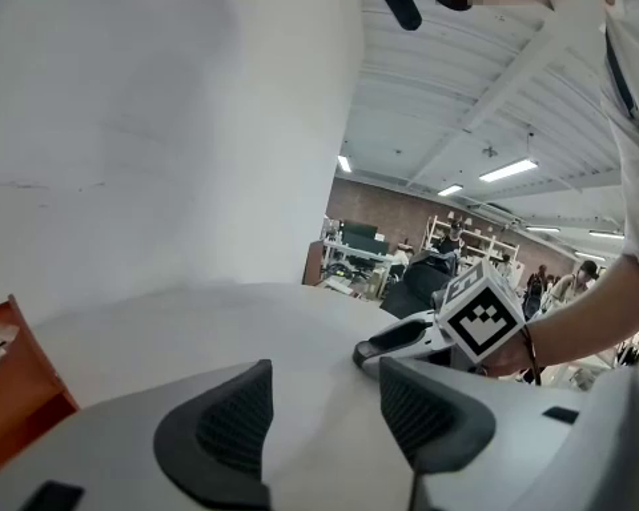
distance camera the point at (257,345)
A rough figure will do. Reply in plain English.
Around 1 ft.
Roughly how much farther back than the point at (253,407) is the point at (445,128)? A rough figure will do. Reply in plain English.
Around 7 ft, I think.
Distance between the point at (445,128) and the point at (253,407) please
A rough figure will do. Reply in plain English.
approx 10 ft
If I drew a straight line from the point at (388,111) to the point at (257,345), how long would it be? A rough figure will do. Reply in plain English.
10 ft or so.
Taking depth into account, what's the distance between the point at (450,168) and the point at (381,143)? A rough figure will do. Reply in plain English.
4 ft or so.
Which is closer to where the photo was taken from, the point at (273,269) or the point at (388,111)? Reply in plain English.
the point at (273,269)
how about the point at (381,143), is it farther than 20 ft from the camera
No
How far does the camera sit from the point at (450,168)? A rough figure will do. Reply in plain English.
Its depth is about 10 ft.
